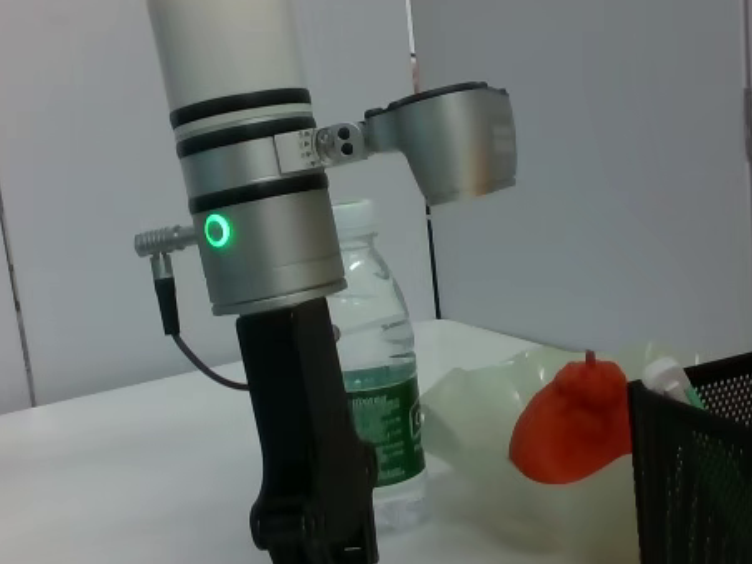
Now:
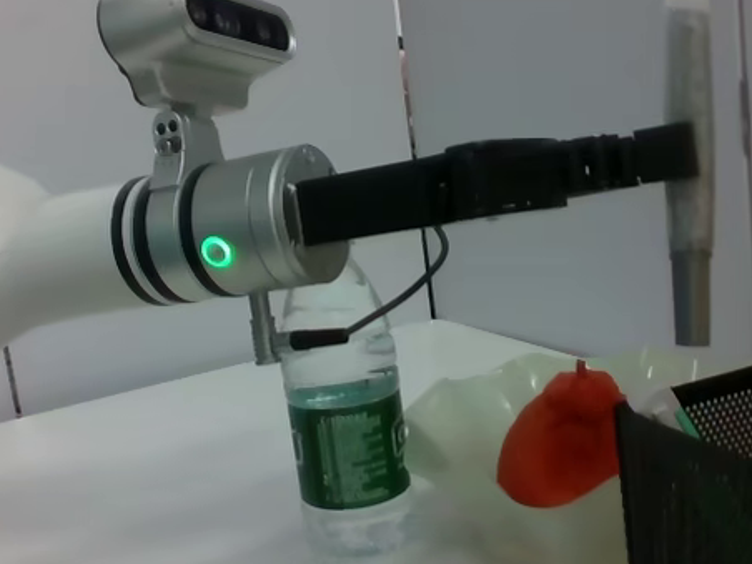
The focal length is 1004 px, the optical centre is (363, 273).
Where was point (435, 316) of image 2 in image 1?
[439, 316]
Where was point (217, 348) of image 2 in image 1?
[228, 341]
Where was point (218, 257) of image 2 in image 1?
moved
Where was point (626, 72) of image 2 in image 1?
[633, 78]
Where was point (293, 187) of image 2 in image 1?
moved
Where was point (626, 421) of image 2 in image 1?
[639, 397]
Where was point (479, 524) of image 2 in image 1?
[491, 505]
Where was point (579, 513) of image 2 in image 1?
[589, 490]
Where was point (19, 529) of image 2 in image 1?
[44, 507]
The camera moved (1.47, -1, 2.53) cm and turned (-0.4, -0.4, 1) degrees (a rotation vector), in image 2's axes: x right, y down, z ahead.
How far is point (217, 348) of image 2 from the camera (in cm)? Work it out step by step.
Same point in image 1: (228, 341)
Lens distortion: small
Corrected for the turn = (228, 341) rotated by (0.4, 0.4, -1) degrees = (236, 336)
Disparity in x = 236 - 217 = 19 px
Pixels from centre = 236 - 363 = -127 px
Depth = (focal length * move right - pixels from centre * move ahead) / disparity = (1004 * 1.47 - (-127) * 2.53) / 19 = (1475.88 - (-321.31)) / 19 = 1797.19 / 19 = 94.6 cm
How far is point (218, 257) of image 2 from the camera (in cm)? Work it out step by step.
Same point in image 1: it moved, so can't triangulate
Depth by eye ≈ 40.6 cm
